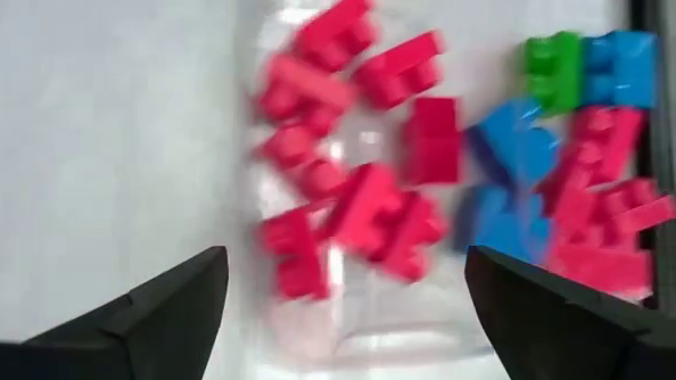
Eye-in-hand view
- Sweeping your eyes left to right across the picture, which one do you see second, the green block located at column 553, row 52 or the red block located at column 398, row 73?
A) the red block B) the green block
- B)
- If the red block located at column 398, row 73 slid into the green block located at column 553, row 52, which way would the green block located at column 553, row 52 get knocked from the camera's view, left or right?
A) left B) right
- B)
